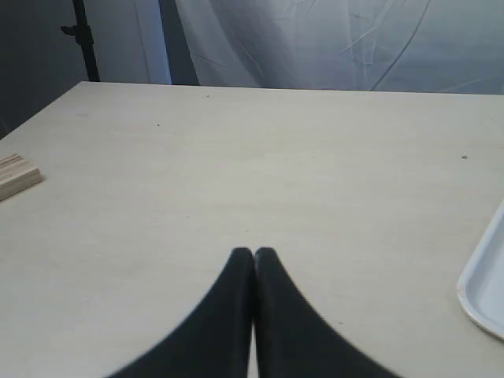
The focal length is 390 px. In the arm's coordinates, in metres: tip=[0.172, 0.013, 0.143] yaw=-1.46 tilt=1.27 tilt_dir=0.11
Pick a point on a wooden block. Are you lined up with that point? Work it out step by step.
Wooden block: pixel (16, 176)
Where the gripper would land if lowered straight down: below the picture
Gap right in the picture ~ -0.257 m
Gap up in the picture ~ 0.259 m
Picture right, in the arm's axes = (cos(yaw), sin(yaw)) = (cos(-1.46), sin(-1.46)) = (0.111, -0.994)
Picture up, in the arm's axes = (-sin(yaw), cos(yaw)) = (0.994, 0.111)
Move = gap right * picture right + gap up * picture up = -0.257 * (0.111, -0.994) + 0.259 * (0.994, 0.111) = (0.229, 0.284) m
Target = tip + move = (0.172, 0.013) + (0.229, 0.284) = (0.401, 0.297) m
Length of the move = sqrt(0.229**2 + 0.284**2) = 0.365 m
Lined up (within 0.02 m)? 0.365 >= 0.02, so no
